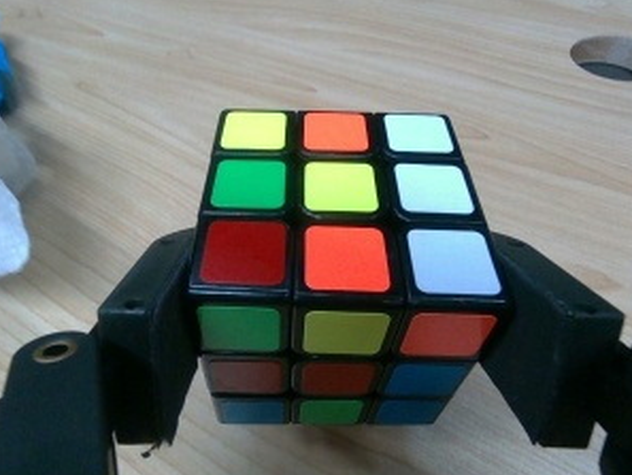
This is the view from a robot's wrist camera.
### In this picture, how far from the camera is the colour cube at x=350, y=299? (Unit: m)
0.074

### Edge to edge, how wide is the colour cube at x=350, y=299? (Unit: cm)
5.1

